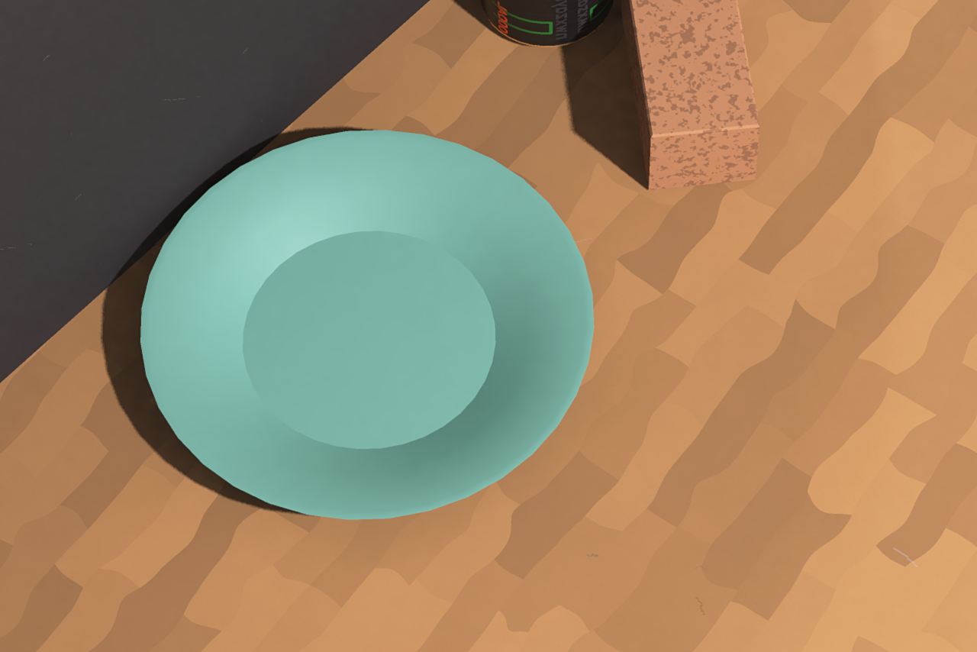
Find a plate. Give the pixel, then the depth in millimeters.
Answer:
[367, 324], 1213 millimeters

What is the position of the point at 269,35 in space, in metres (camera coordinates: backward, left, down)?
(-1.208, 0.081, -0.107)

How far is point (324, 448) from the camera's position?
1185 mm

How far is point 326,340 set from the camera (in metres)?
1.210

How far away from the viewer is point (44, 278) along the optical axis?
118.7 centimetres

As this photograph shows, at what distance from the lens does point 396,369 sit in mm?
1203

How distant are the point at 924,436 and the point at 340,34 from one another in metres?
0.270

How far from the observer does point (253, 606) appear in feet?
3.803

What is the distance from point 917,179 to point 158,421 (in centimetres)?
30.2

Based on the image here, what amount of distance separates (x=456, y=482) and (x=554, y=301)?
0.084 meters

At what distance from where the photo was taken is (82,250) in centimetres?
119.6

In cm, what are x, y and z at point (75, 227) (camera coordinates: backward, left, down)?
(-118.2, 14.9, -3.5)

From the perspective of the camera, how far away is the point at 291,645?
3.777 feet

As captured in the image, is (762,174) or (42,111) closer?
(42,111)

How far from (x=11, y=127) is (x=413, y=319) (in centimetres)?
18.3

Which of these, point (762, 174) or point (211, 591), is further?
point (762, 174)

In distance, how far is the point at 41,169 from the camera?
1.139 meters
